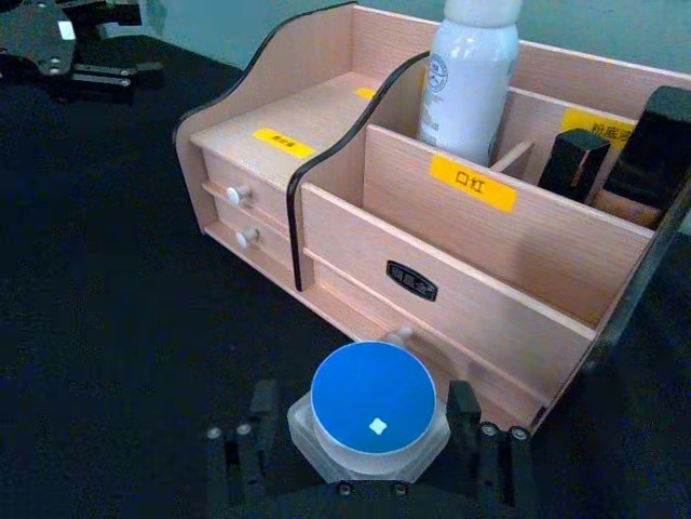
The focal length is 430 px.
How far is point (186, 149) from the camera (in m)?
0.29
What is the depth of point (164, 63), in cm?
64.3
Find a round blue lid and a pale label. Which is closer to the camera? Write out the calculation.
Round blue lid: pixel (373, 395), depth ≈ 17.9 cm
Pale label: pixel (466, 81), depth ≈ 21.5 cm
Comparison: 17.9 < 21.5
Answer: round blue lid
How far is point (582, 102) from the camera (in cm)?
27.1
